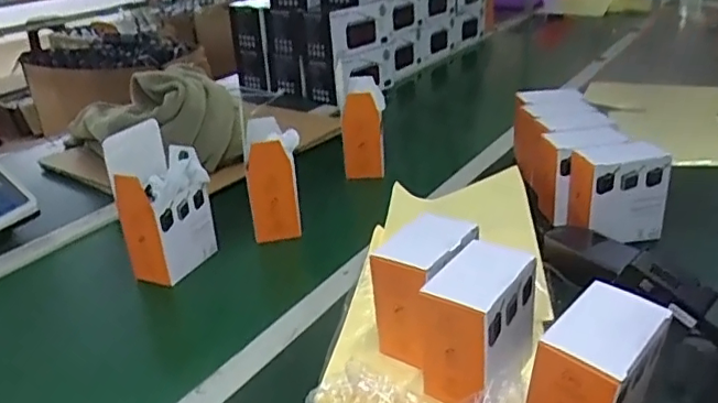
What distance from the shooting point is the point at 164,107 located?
3.300 feet

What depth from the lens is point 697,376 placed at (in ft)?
1.786

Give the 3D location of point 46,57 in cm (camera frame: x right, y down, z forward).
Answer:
(-122.4, -56.3, 250.3)

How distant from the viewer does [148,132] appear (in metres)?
0.799

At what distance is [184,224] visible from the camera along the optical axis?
31.59 inches

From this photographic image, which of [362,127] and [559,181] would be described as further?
[362,127]

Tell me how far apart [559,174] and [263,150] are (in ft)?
1.294

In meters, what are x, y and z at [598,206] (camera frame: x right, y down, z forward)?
(0.299, 0.006, 0.798)

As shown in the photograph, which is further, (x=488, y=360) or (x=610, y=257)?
(x=610, y=257)

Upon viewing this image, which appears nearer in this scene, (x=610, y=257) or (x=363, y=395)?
(x=363, y=395)

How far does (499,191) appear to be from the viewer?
0.895m

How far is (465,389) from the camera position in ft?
1.783

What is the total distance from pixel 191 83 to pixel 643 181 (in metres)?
0.689

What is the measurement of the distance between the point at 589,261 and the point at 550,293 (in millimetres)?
62

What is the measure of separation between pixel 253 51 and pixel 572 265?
1.055 meters

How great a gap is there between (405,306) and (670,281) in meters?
0.245

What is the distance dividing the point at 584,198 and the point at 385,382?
0.404 meters

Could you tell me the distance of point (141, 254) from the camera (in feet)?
2.582

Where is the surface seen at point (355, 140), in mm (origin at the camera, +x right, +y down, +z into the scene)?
(-6, -100, 1045)

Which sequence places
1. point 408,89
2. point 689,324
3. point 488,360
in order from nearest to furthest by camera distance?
point 488,360
point 689,324
point 408,89

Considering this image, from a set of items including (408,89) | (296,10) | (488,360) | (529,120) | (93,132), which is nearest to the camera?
(488,360)

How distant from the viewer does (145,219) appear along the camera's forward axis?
0.760 meters

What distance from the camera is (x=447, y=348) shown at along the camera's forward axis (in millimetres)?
533
